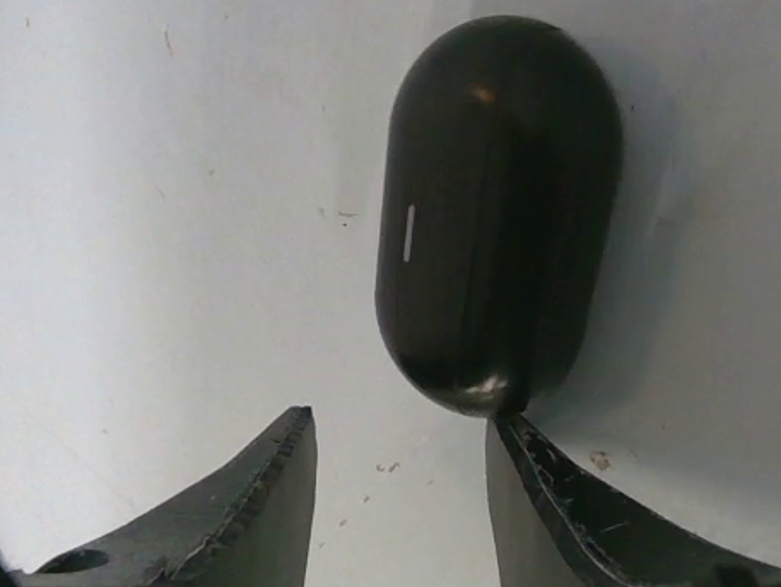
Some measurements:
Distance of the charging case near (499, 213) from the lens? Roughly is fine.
11 cm
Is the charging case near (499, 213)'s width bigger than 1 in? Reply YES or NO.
YES
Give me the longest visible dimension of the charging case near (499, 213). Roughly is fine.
6 cm
